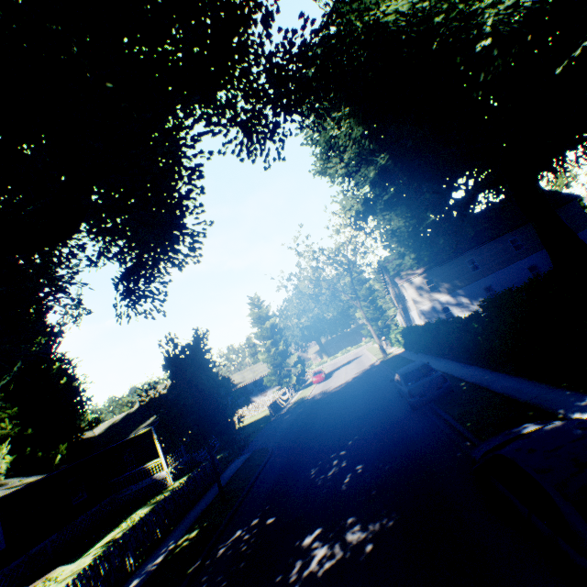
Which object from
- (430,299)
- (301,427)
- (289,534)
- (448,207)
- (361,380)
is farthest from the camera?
(430,299)

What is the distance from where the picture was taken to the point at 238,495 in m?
12.7

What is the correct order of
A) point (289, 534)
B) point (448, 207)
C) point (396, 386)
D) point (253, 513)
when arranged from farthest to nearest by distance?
point (448, 207), point (396, 386), point (253, 513), point (289, 534)

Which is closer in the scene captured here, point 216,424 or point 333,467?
point 333,467

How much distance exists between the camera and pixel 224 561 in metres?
8.43

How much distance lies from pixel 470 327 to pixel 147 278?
61.2 ft

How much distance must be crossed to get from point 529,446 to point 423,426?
733 centimetres

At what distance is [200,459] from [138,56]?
87.4 ft

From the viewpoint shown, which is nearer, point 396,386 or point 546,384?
point 546,384

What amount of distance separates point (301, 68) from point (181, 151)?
6.53 metres

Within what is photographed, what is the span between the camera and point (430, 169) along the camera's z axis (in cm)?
2069

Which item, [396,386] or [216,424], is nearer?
[216,424]

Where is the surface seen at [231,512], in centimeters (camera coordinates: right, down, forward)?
(-239, 843, 1131)

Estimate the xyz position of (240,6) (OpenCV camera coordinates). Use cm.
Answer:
(-217, -1182, 1210)

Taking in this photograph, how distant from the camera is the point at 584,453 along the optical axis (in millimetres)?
3723

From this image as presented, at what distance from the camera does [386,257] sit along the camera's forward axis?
33.1 metres

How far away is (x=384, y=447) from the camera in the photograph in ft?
35.7

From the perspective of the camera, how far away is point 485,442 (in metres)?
6.25

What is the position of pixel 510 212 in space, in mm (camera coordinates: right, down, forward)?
(25798, -9654, 34906)

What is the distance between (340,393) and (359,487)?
55.6 feet

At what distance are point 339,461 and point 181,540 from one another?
6567mm

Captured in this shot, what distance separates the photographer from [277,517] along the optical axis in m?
9.45

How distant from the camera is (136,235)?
20.0 metres
